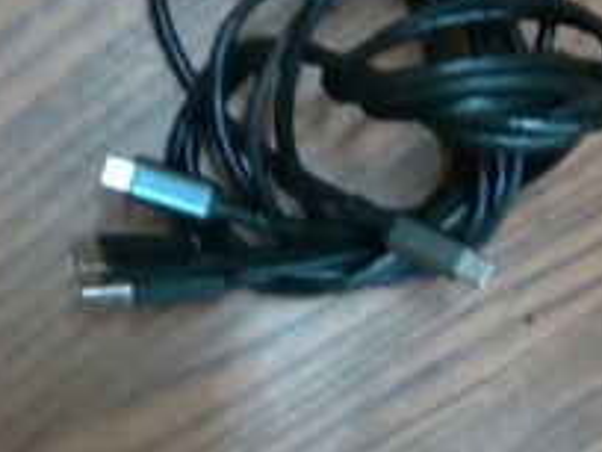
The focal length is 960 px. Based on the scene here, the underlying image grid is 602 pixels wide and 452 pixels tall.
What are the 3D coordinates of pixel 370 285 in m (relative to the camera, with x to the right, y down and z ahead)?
(0.020, 0.017, 0.270)

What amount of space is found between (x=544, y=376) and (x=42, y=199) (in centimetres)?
15.3

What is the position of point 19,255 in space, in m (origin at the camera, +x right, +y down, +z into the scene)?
(-0.078, 0.008, 0.265)

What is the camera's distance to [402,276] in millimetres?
271

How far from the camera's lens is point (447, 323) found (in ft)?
0.913

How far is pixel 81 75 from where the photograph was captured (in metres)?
0.272

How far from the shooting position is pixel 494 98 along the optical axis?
218mm

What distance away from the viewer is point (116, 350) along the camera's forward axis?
0.872ft

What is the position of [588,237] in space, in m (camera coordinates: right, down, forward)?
(0.086, 0.004, 0.286)

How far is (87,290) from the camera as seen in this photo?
0.808 feet

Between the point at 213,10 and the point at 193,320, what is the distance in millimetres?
89

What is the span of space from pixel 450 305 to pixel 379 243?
3.3cm

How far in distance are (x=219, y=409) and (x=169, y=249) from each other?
5.8 centimetres

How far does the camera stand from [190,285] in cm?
24.5

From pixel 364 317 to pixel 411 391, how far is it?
25 mm

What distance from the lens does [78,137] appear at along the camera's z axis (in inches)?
10.63

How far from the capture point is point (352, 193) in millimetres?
278

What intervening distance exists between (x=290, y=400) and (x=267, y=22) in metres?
0.109
